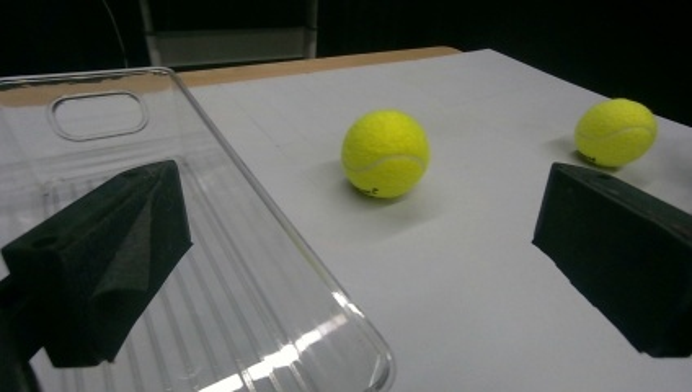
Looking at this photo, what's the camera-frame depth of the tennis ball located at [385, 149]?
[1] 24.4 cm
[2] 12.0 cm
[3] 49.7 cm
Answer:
1
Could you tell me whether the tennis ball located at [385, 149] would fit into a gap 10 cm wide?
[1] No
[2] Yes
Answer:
2
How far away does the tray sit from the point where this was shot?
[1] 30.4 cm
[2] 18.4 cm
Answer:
2
